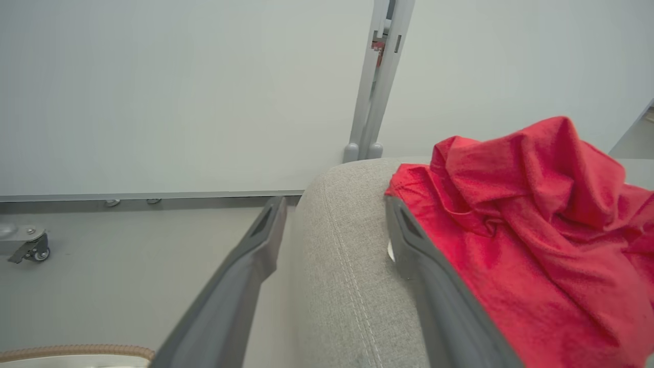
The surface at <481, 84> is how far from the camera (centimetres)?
It's about 62.1 cm away.

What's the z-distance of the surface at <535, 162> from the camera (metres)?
It's roughly 0.155 m from the lens.

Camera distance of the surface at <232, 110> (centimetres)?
About 56.0 cm from the camera.

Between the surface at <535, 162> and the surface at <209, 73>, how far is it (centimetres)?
approx 55.2 cm

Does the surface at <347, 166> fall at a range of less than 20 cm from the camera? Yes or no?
no

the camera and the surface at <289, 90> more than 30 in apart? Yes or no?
no

